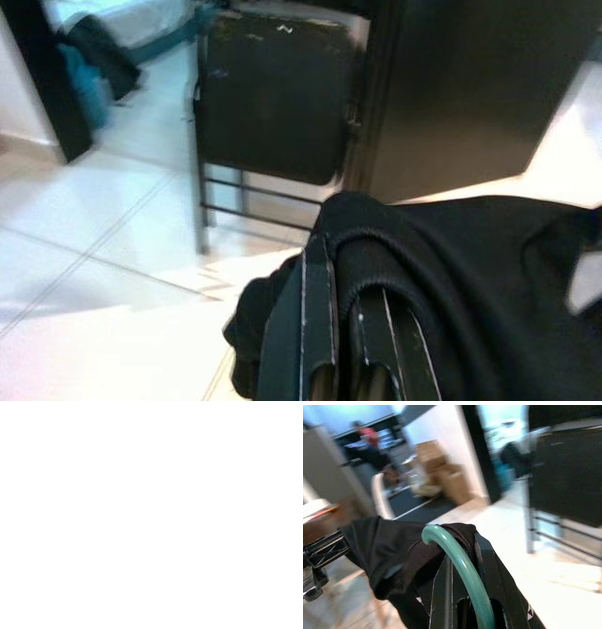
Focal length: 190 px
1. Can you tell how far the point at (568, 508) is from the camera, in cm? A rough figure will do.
Roughly 84 cm.
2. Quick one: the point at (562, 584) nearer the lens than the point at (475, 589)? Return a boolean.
False
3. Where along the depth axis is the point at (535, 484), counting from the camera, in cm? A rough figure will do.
94 cm, roughly.
